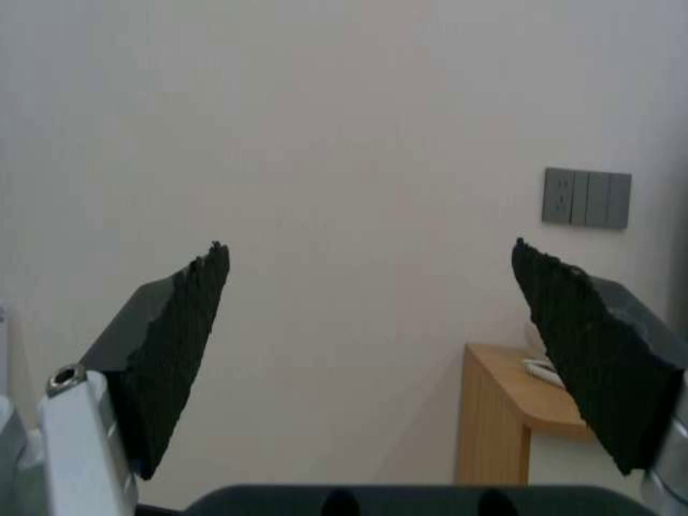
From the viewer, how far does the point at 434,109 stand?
75.0 centimetres

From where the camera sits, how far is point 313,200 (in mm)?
777

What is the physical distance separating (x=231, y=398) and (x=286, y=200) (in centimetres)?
36.9

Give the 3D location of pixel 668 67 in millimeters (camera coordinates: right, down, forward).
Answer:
(658, -295, 713)

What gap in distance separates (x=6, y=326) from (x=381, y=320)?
0.903m

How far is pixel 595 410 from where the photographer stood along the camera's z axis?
0.291ft

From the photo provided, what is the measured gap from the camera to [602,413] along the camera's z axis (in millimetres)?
87

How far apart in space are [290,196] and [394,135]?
0.818ft

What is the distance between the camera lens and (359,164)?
0.767m

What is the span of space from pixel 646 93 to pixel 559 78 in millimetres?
175

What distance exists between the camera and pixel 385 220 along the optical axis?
0.768 m

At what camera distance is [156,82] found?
0.789 metres

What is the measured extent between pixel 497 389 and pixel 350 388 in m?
0.336

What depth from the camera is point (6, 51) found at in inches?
31.89

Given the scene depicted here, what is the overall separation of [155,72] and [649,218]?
3.615 feet

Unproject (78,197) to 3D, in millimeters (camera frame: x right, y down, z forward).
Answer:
(-630, -109, 816)

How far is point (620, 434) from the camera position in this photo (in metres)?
0.082

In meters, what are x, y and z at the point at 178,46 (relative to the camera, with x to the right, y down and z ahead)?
(-0.378, -0.360, 0.781)
